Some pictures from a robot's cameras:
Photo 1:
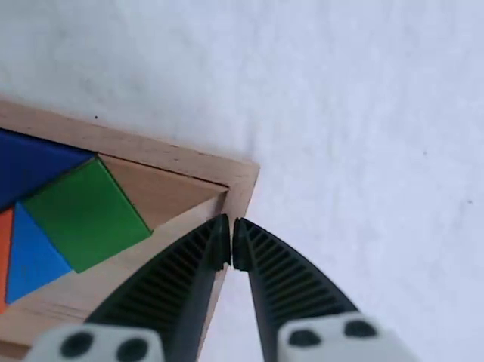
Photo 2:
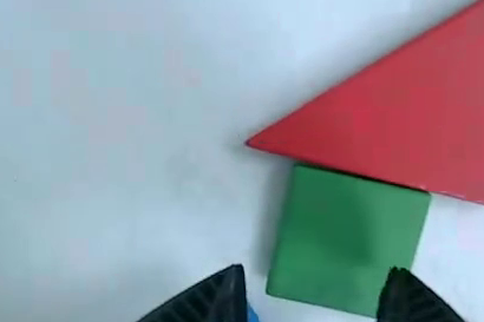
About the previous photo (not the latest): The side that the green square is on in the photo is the left.
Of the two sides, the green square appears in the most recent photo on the right.
